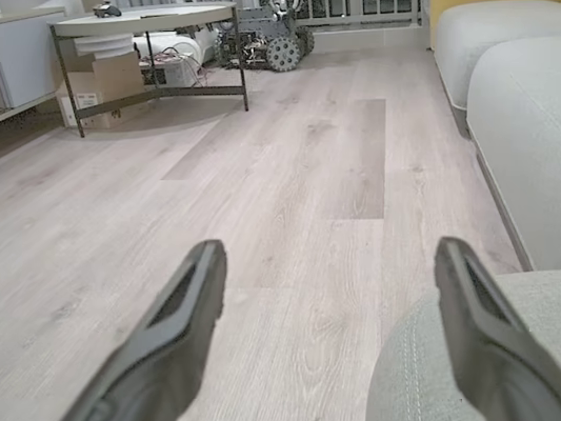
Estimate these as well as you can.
### How far is the spot at [516, 178] from me, looking through this camera?
98.3 cm

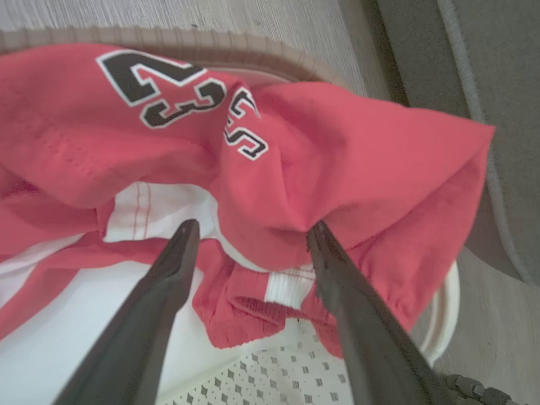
### How far is the spot at [340, 378] from me, looking through this camera?
19.1 cm

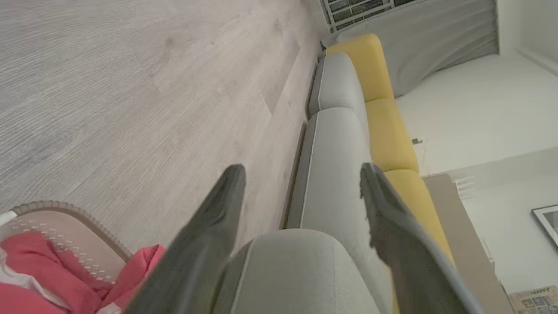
### How far is the spot at [59, 48] from me, looking through this camera?
55.1 cm

